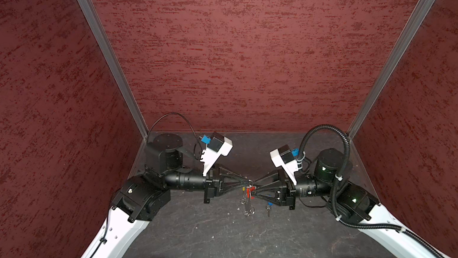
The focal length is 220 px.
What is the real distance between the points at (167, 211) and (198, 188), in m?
0.54
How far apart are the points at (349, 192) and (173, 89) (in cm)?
89.2
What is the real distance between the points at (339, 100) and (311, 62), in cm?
29.0
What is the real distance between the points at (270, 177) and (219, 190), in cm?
13.9
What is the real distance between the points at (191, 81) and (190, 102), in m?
0.13
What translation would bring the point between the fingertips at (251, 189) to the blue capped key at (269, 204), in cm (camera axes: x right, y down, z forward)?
10.6, 13.5, 40.7
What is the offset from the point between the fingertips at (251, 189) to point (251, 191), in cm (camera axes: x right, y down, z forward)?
0.1, 0.4, -1.3
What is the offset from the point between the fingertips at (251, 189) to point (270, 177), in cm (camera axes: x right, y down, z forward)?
5.0, -2.9, 0.0
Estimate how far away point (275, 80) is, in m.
1.01
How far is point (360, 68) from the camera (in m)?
0.97
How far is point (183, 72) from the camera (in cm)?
98.0
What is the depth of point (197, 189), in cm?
48.0
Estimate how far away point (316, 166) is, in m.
0.49
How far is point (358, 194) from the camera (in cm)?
48.4
